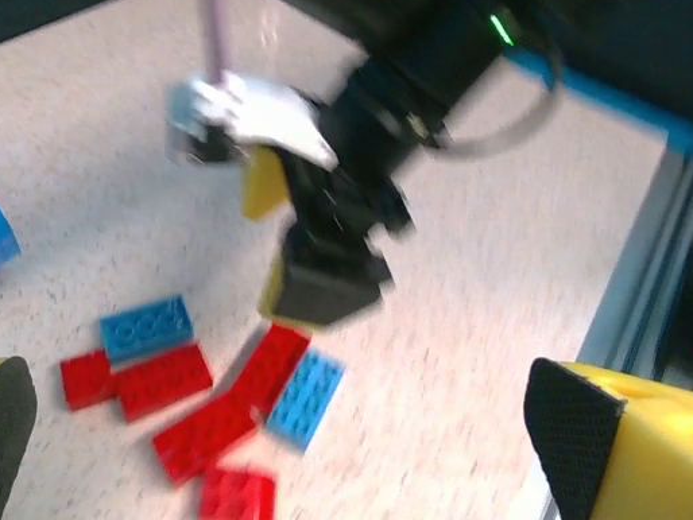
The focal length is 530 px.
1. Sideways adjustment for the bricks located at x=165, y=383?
left 0.079 metres
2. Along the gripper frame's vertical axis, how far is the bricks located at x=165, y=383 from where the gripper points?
down 0.207 metres
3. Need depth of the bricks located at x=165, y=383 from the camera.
0.362 metres
